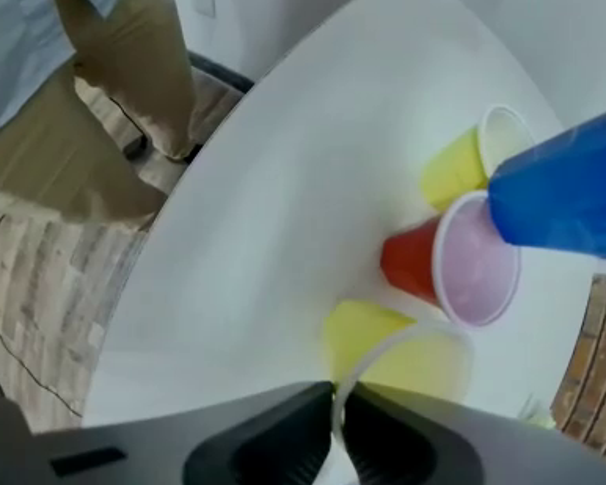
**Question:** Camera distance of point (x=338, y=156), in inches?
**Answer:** 6.5 inches

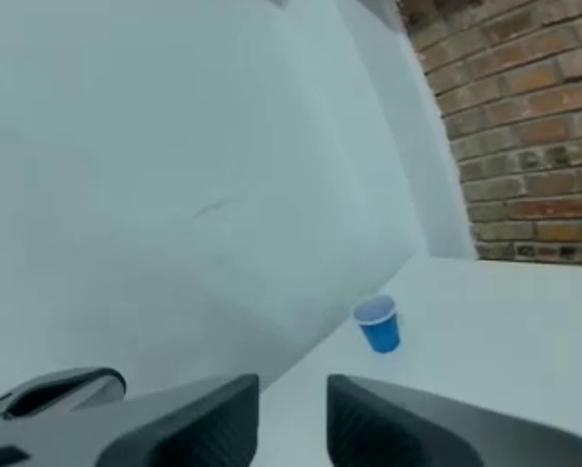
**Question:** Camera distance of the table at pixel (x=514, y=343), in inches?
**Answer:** 11.5 inches

